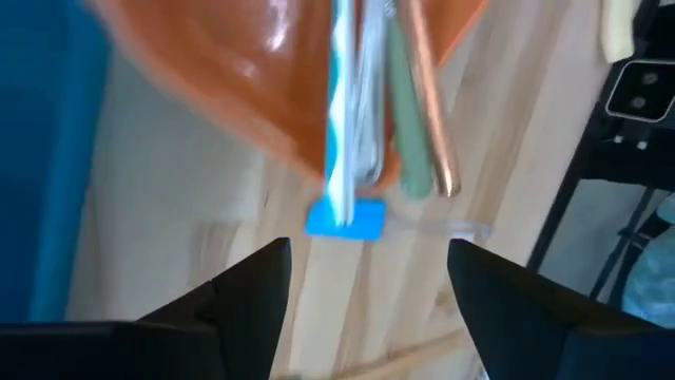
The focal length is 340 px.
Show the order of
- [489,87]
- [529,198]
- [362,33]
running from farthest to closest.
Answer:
[529,198], [489,87], [362,33]

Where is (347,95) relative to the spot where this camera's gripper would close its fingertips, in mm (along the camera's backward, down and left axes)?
(-46, -63, 7)

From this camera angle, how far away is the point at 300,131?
22.4 cm

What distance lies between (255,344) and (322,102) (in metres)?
0.175

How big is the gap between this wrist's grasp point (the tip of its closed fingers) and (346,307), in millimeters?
210

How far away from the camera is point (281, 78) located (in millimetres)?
211

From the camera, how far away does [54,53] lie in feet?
0.578

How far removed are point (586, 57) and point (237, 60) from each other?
0.273 m

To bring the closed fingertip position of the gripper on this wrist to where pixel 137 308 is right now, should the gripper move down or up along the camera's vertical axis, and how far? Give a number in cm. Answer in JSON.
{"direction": "down", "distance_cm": 6.5}

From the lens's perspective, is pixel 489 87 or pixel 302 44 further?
pixel 489 87

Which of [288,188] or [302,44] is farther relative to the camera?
[288,188]

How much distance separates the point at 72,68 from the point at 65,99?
0.018m

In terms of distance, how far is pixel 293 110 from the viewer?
0.721 feet

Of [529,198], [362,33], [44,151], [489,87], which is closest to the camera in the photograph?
[362,33]

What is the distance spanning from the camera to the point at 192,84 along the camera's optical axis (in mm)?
197

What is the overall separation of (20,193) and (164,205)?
0.076 m

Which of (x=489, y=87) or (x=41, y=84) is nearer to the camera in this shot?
(x=41, y=84)

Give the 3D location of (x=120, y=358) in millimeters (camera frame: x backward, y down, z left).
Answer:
(-37, 18, 24)

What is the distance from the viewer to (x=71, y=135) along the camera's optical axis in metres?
0.193

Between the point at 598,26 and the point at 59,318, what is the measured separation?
1.483 feet

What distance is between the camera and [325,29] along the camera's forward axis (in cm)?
20.7

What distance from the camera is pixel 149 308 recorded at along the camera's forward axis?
249 millimetres

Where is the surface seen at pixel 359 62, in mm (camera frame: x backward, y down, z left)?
(-166, -64, -9)

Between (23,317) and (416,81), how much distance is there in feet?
0.948

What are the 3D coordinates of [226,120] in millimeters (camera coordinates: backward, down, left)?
(-212, -45, 71)

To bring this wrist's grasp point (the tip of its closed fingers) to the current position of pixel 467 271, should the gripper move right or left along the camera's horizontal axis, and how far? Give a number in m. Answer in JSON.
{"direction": "right", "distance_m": 0.025}

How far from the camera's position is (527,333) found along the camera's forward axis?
0.068 meters
